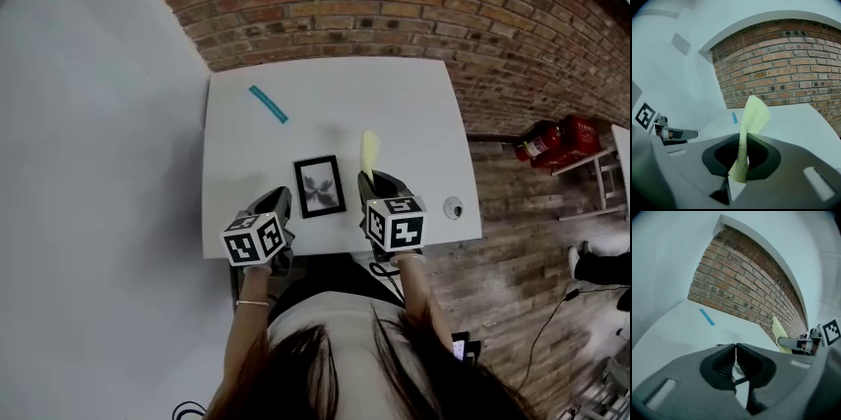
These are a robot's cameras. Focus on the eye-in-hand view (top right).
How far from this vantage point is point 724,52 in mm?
474

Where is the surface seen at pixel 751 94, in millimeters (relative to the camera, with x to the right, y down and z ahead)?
(129, -84, 518)

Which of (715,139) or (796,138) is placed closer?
(715,139)

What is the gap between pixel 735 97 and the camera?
608 millimetres

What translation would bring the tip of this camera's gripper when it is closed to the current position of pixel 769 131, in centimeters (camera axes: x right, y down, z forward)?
(14.7, 7.9, 14.9)

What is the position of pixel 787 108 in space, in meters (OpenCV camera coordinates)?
(0.376, 0.028, 0.362)

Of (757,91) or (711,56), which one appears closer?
(757,91)

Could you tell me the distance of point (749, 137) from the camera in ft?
0.292

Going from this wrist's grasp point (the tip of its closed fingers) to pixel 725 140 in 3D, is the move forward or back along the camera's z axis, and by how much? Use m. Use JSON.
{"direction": "back", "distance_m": 0.028}

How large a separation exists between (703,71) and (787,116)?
0.748 meters

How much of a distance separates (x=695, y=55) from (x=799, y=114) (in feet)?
3.043

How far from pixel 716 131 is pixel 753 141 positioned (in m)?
0.360

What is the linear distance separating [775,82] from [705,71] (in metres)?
0.620

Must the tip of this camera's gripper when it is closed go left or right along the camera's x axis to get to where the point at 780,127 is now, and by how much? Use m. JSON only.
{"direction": "right", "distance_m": 0.208}

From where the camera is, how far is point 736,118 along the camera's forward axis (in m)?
0.465

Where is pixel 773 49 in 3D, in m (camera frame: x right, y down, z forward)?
(0.253, -0.399, 0.300)

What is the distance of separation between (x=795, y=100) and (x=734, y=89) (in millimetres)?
545

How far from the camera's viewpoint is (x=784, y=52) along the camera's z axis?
10.68 inches

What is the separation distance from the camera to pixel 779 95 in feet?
1.340

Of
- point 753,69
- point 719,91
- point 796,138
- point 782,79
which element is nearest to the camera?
point 796,138

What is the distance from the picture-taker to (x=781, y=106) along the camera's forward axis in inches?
15.84

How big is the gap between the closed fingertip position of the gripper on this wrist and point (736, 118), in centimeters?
35.5

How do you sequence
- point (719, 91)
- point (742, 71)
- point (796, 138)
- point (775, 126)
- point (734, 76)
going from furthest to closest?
point (719, 91)
point (734, 76)
point (742, 71)
point (775, 126)
point (796, 138)

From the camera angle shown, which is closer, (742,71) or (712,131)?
(712,131)

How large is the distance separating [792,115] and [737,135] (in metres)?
0.381

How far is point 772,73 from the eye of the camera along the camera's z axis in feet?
1.230

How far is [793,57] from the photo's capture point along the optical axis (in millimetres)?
254
